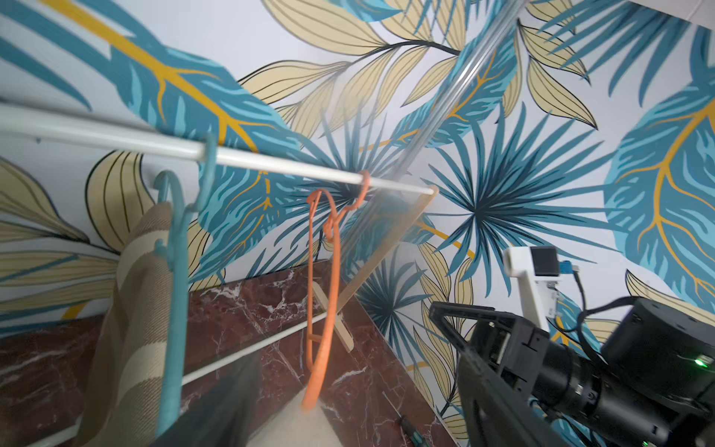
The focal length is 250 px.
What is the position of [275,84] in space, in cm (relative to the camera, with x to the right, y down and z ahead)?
(-12.9, -20.4, 39.5)

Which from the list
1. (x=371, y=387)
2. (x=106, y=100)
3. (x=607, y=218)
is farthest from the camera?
(x=371, y=387)

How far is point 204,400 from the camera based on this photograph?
0.07 metres

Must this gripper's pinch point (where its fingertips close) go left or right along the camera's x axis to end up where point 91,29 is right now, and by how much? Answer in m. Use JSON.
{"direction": "left", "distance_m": 0.258}

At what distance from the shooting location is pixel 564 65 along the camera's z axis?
1.866 feet

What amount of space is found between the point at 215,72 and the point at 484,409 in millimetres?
416

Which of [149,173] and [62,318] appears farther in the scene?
[62,318]

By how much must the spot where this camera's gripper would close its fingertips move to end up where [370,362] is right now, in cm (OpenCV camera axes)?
(3.9, 32.3, 61.8)

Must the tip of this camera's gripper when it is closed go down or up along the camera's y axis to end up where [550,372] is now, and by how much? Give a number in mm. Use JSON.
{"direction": "down", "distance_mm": 85}

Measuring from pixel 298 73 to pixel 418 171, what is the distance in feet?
1.59

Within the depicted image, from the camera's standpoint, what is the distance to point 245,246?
0.60 m

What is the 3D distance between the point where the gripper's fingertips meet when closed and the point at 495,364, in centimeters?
19.9

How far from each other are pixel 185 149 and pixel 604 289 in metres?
0.77

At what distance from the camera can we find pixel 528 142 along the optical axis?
24.09 inches

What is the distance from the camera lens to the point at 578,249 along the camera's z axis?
0.56 m

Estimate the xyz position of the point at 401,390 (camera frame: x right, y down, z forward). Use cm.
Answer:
(12.5, 44.5, 70.4)

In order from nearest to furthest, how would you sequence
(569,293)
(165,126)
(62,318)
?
(165,126) < (62,318) < (569,293)

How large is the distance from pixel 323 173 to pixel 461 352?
0.22 m

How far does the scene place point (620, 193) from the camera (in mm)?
519

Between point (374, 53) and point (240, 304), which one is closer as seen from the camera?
point (374, 53)

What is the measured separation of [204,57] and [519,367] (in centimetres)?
47.3

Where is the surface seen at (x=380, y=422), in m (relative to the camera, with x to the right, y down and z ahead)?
(0.058, 0.456, 0.607)

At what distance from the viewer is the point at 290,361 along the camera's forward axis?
586 millimetres

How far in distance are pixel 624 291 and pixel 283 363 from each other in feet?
2.46

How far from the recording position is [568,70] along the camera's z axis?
564 millimetres

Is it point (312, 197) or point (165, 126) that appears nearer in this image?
point (165, 126)

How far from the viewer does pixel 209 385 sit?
18.47 inches
